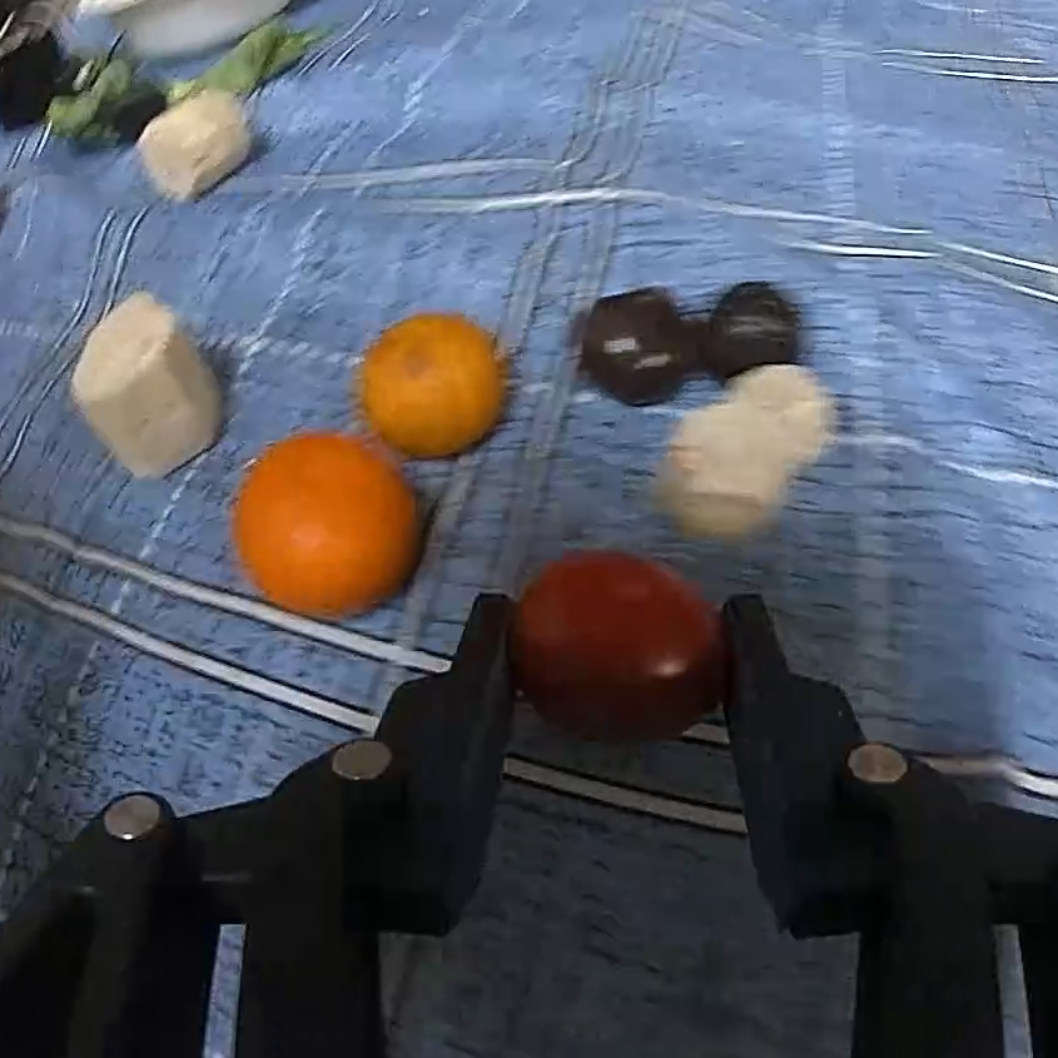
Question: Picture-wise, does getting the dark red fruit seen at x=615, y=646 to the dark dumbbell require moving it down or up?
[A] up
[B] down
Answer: [A] up

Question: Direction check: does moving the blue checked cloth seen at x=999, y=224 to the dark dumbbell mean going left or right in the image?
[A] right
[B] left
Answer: [B] left

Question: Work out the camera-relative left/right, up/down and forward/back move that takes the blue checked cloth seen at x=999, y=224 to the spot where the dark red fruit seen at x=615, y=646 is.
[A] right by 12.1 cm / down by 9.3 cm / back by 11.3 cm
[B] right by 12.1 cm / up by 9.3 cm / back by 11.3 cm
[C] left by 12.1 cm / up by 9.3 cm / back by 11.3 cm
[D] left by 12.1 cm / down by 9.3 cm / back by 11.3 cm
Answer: [D] left by 12.1 cm / down by 9.3 cm / back by 11.3 cm

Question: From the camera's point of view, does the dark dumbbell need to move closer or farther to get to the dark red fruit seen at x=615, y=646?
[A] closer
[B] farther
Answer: [A] closer

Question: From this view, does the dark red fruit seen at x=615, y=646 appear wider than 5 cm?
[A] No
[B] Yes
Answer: [A] No

